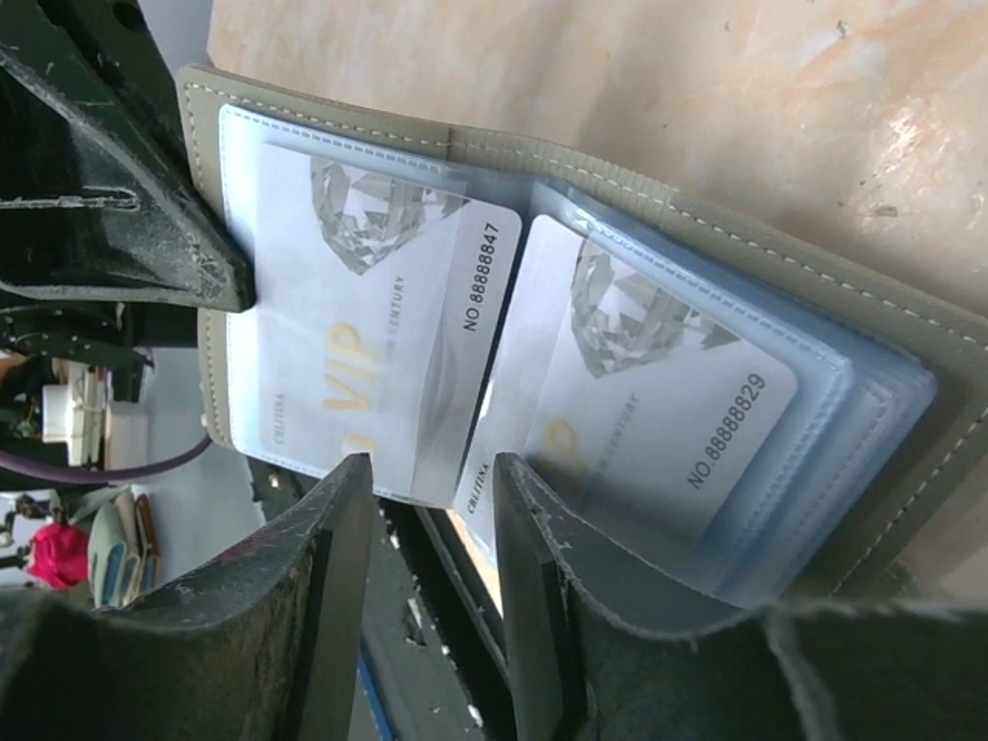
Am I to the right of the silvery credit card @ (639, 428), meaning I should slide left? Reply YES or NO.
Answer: NO
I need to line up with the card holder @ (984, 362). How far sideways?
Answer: 81 mm right
